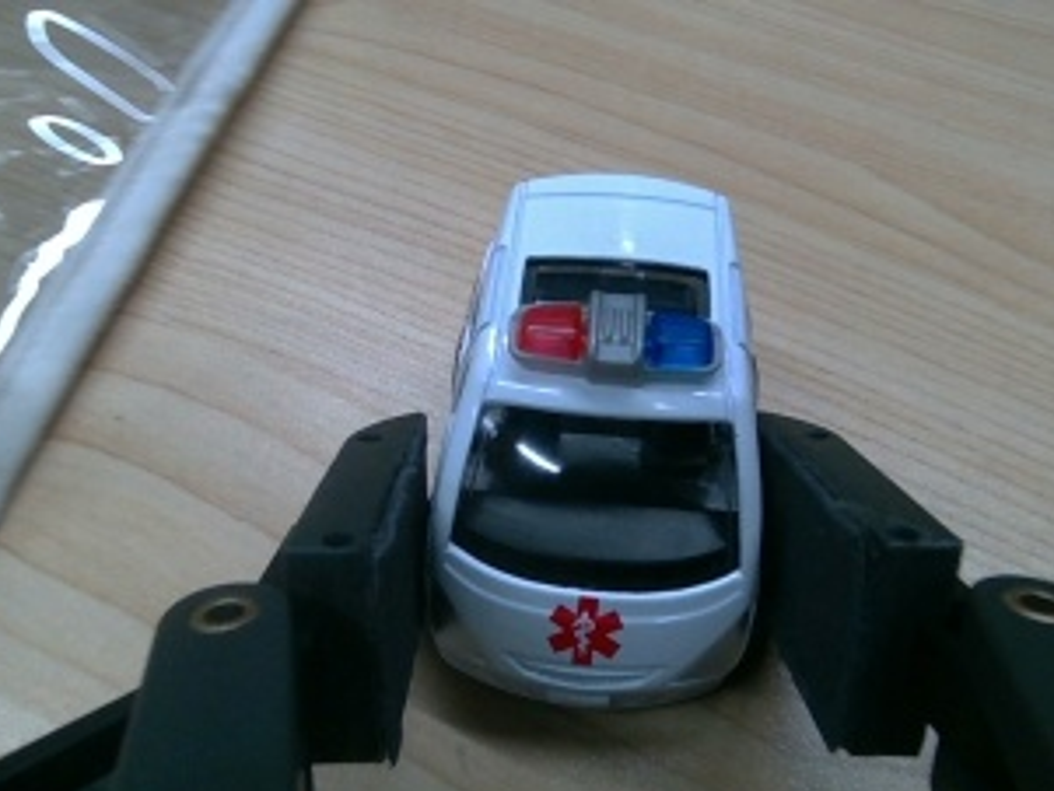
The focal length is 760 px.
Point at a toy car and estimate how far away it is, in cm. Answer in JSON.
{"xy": [593, 533], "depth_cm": 7.9}
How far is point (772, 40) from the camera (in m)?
0.177
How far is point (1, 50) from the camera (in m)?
0.175
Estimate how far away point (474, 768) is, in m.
0.096
